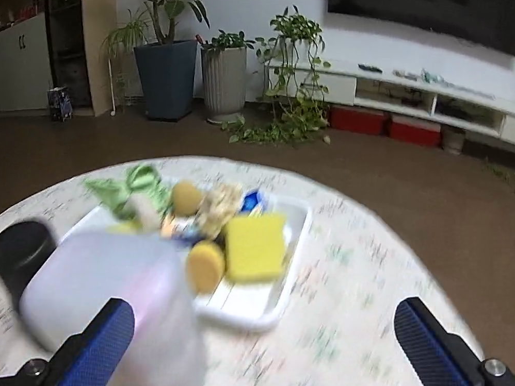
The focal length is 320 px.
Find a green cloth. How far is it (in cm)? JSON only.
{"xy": [130, 182], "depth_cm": 38.3}
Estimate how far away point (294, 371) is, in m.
0.25
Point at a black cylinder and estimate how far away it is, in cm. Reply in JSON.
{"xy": [21, 252], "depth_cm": 19.4}
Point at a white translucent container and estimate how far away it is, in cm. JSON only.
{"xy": [165, 339], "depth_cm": 16.6}
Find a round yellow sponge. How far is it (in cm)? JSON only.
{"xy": [206, 259], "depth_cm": 31.0}
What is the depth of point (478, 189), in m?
1.41
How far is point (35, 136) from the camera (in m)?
1.95
